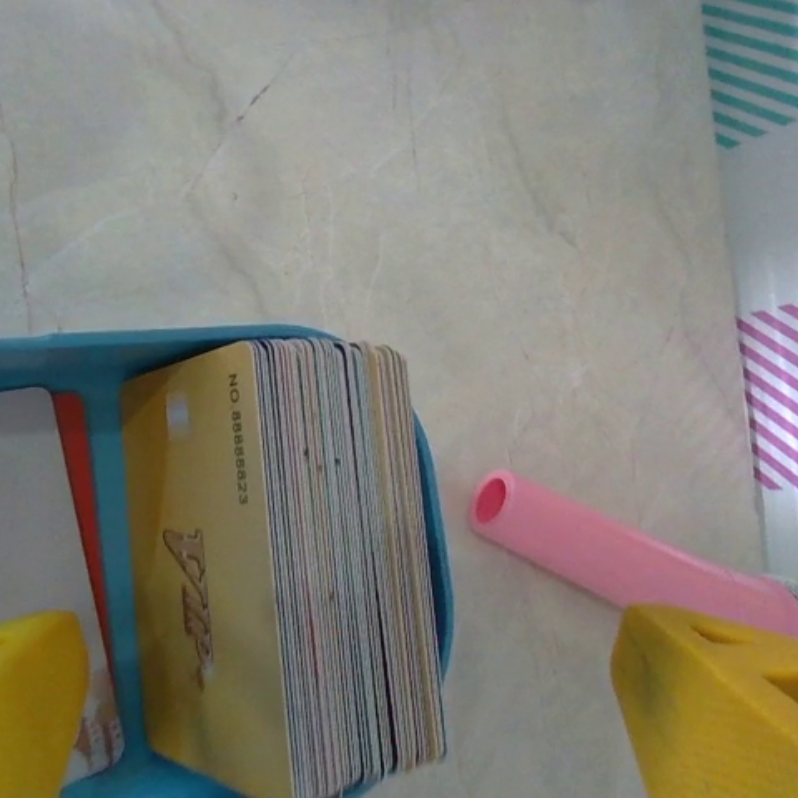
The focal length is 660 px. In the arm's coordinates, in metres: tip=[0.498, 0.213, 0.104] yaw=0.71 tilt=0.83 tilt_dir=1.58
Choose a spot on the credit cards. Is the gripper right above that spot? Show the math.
Credit cards: at (288, 564)
Spot straight below the gripper: (239, 611)
Gap right in the picture ~ 0.006 m
Gap up in the picture ~ 0.008 m
Picture right, in the arm's axes = (cos(yaw), sin(yaw)) = (cos(0.71), sin(0.71)) = (0.758, 0.652)
Picture up, in the arm's axes = (-sin(yaw), cos(yaw)) = (-0.652, 0.758)
Move = gap right * picture right + gap up * picture up = 0.006 * (0.758, 0.652) + 0.008 * (-0.652, 0.758) = (-0.001, 0.010) m
New position = tip + move = (0.498, 0.213) + (-0.001, 0.010) = (0.497, 0.223) m
Distance to move = sqrt((-0.001)**2 + 0.010**2) = 0.010 m
Lined up (within 0.02 m)? 0.010 < 0.02, so yes
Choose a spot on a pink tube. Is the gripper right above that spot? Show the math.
Pink tube: at (596, 559)
Spot straight below the gripper: (239, 611)
Gap right in the picture ~ 0.141 m
Gap up in the picture ~ -0.001 m
Picture right, in the arm's axes = (cos(yaw), sin(yaw)) = (cos(0.71), sin(0.71)) = (0.758, 0.652)
Picture up, in the arm's axes = (-sin(yaw), cos(yaw)) = (-0.652, 0.758)
Move = gap right * picture right + gap up * picture up = 0.141 * (0.758, 0.652) + (-0.001) * (-0.652, 0.758) = (0.108, 0.091) m
New position = tip + move = (0.498, 0.213) + (0.108, 0.091) = (0.606, 0.304) m
Distance to move = sqrt(0.108**2 + 0.091**2) = 0.141 m
Lined up (within 0.02 m)? 0.141 >= 0.02, so no
